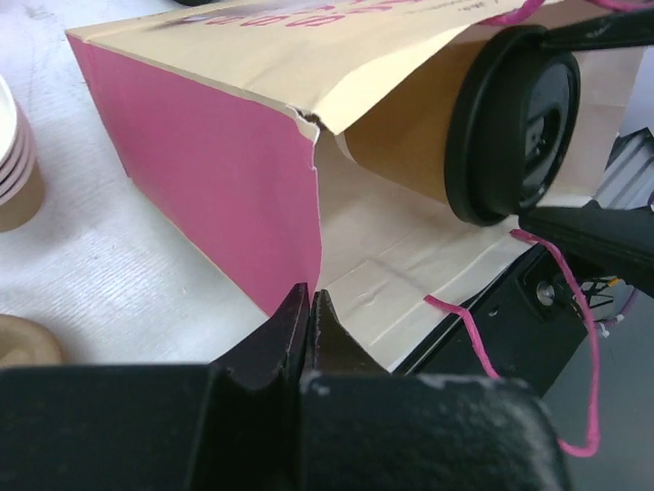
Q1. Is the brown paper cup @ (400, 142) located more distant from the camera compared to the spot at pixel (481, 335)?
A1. Nope.

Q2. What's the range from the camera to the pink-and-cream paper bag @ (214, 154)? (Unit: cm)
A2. 14.5

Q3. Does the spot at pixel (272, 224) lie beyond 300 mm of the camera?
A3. Nope.

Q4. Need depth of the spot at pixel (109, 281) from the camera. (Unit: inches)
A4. 12.4

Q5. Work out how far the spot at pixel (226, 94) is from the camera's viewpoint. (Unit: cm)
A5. 11.5

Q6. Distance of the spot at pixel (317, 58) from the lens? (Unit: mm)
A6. 111

